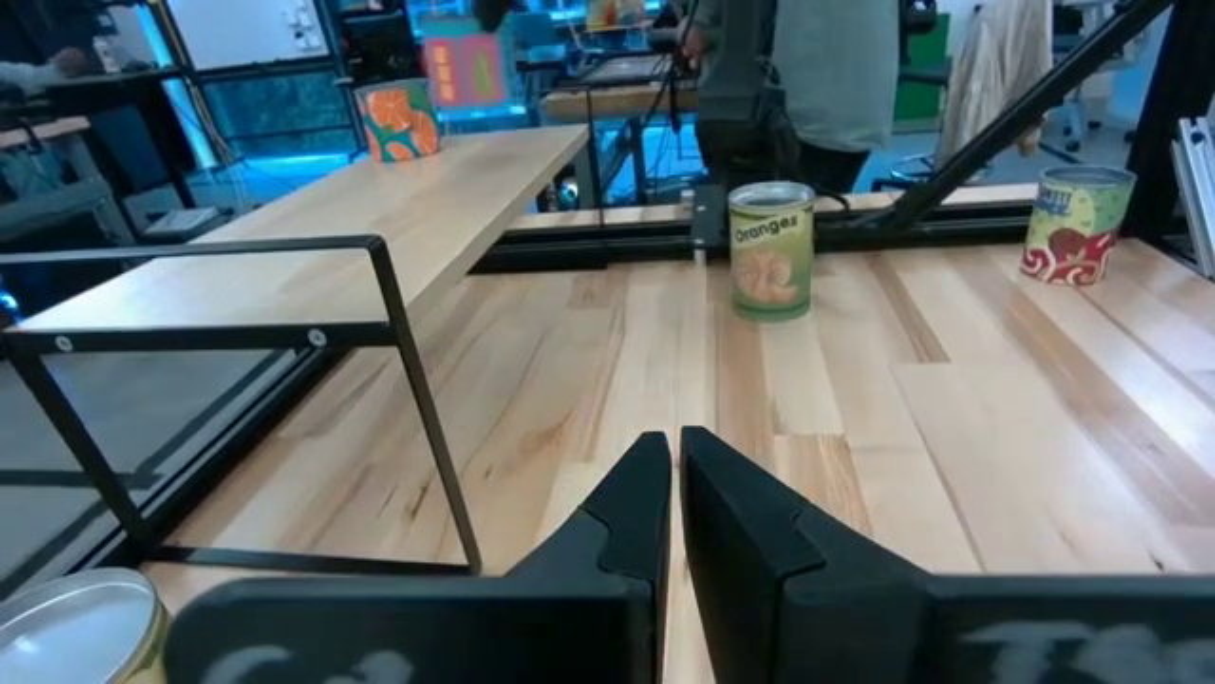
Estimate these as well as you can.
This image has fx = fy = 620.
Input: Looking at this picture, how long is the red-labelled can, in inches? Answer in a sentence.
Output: The maximum extent of the red-labelled can is roughly 3.7 inches.
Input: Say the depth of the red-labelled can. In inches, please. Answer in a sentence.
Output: The range from the camera to the red-labelled can is 19.3 inches.
